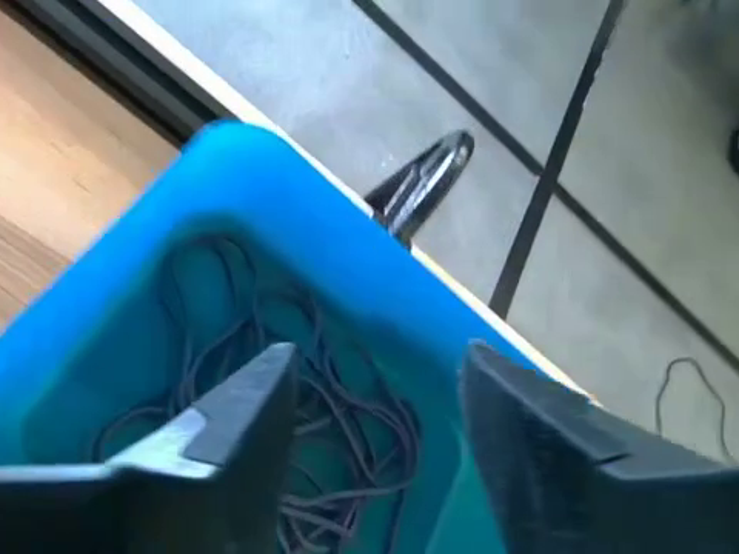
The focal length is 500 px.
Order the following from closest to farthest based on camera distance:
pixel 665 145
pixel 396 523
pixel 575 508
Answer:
pixel 575 508
pixel 396 523
pixel 665 145

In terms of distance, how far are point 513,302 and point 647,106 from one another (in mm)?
1460

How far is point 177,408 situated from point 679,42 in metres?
3.371

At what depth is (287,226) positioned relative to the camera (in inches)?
7.51

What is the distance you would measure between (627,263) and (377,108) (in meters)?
1.143

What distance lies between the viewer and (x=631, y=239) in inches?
79.30

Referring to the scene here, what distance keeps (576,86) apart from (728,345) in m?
1.252

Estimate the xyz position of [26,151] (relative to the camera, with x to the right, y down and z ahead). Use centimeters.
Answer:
(-12.8, -4.7, 17.8)

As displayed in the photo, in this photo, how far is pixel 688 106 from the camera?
8.579 ft

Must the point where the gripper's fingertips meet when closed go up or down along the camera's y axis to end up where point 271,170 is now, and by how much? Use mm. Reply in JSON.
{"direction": "up", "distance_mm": 54}

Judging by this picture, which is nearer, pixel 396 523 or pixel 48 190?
pixel 48 190

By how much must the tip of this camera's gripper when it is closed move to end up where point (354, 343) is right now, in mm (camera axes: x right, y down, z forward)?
(-10, 11, 112)

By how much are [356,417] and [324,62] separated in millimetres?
1400

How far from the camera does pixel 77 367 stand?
0.547 ft

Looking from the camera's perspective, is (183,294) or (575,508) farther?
(183,294)

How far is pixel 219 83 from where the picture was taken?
22.4 cm

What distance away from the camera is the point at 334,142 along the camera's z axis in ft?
4.495

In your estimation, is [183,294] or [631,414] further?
[631,414]

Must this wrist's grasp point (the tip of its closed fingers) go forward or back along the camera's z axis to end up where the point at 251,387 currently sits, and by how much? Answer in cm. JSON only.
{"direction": "back", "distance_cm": 3.2}

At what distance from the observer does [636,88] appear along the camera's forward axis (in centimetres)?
238.0

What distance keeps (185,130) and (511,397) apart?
0.173 meters

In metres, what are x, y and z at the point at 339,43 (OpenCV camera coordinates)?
(-0.091, -0.692, 1.478)

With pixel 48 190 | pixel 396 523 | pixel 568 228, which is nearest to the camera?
pixel 48 190

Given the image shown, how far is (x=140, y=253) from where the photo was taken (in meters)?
0.165

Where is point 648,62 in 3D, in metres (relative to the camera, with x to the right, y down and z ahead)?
(1.358, -1.048, 2.520)

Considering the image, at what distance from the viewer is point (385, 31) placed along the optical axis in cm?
160.2

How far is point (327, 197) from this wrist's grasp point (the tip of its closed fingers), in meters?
0.077
